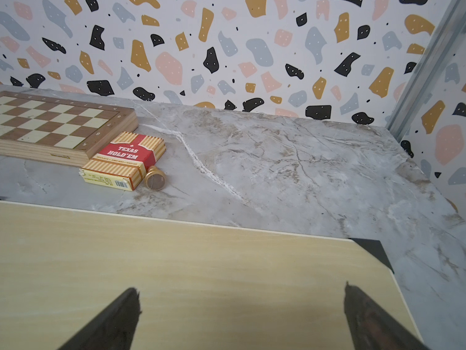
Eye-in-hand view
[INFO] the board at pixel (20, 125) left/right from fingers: left by 31.4 cm
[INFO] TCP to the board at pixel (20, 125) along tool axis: 22.8 cm
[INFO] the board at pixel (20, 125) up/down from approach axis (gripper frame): up by 2.0 cm
